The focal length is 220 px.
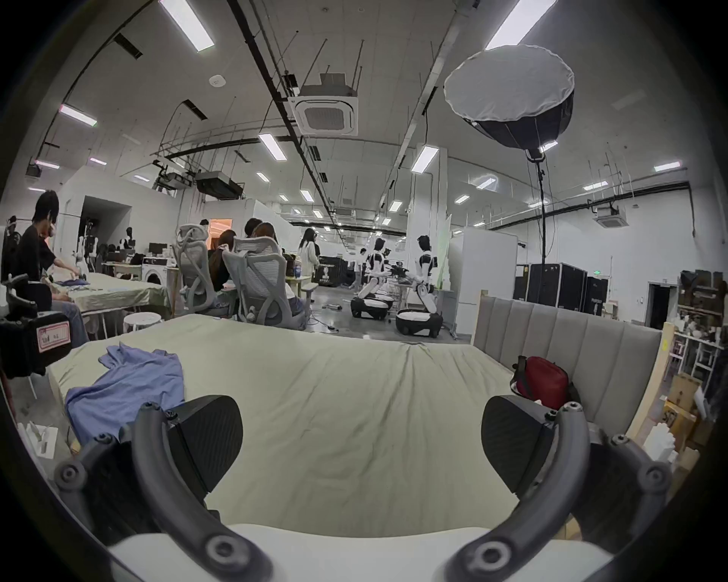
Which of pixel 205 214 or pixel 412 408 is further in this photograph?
pixel 205 214

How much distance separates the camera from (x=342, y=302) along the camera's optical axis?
5.490m

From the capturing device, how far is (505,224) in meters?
7.132

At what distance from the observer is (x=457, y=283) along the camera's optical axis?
330.1 cm

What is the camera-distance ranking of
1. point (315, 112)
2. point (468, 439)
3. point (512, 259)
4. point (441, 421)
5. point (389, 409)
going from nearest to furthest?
point (468, 439) → point (441, 421) → point (389, 409) → point (315, 112) → point (512, 259)

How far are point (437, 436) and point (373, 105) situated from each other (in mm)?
6005

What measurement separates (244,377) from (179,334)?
0.578m

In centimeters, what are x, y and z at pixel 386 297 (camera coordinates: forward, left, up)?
(454.2, -47.0, -13.5)

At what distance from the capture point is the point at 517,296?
4.014 meters

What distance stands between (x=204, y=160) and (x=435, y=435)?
8.908 m

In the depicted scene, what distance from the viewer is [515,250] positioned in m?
2.934

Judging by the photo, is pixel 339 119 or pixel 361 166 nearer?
pixel 339 119

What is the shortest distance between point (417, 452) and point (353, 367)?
0.497 m

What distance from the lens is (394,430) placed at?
1.616ft

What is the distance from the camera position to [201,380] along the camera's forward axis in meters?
0.541

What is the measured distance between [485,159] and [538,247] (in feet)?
11.037

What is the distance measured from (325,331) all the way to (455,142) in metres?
6.181

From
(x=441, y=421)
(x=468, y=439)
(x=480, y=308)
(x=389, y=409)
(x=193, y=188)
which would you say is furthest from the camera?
(x=193, y=188)

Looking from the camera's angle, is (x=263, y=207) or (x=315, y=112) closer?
(x=315, y=112)

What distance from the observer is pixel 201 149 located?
3.562m

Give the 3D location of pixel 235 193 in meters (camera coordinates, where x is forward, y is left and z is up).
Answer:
(5.945, 4.321, 3.301)

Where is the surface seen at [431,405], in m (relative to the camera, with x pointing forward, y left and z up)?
(0.612, -0.218, -0.370)

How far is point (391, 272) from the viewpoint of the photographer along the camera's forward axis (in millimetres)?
3630
